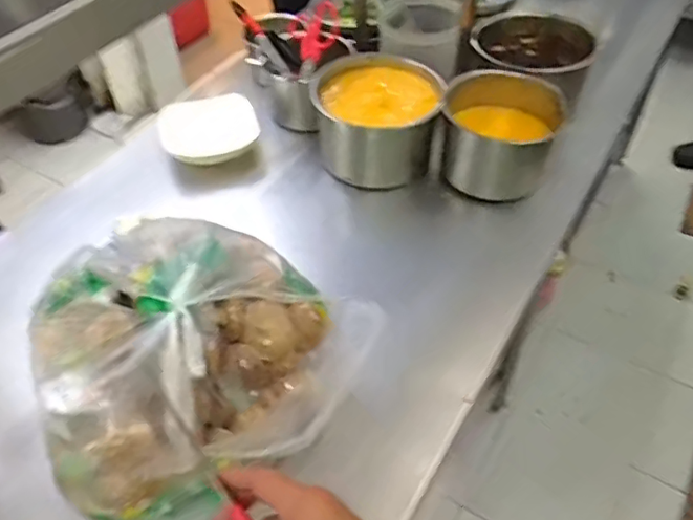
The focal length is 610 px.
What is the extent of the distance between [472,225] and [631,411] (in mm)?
937

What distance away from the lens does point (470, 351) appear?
103.4cm

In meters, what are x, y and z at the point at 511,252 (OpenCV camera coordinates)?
(0.260, -0.012, 0.972)

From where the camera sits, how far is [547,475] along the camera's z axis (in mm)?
1574

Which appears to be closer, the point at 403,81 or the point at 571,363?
the point at 403,81

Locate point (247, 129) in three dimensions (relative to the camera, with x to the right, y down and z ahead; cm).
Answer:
(-16.0, -21.1, 98.3)

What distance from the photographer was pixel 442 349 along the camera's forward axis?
40.74 inches

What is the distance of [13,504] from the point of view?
0.717 metres

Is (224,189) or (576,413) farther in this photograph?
(576,413)

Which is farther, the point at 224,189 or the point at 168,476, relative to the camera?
the point at 224,189

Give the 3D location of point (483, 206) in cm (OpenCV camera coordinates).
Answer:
(20.9, -8.3, 93.8)

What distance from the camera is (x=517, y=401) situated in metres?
1.584

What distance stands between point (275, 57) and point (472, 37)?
0.327 metres

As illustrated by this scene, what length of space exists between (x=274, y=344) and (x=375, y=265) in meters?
0.403

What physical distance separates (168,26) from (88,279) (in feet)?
6.951

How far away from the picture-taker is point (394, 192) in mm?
959

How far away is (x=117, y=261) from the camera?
1.959 feet

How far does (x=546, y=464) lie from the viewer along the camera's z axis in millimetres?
1577

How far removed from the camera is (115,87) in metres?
2.439

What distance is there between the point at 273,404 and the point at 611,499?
125.2cm

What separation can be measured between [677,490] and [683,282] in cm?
66.4

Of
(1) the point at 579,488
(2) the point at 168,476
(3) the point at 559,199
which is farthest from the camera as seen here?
(1) the point at 579,488

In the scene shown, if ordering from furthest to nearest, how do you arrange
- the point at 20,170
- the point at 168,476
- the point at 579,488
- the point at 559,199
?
the point at 20,170, the point at 579,488, the point at 559,199, the point at 168,476
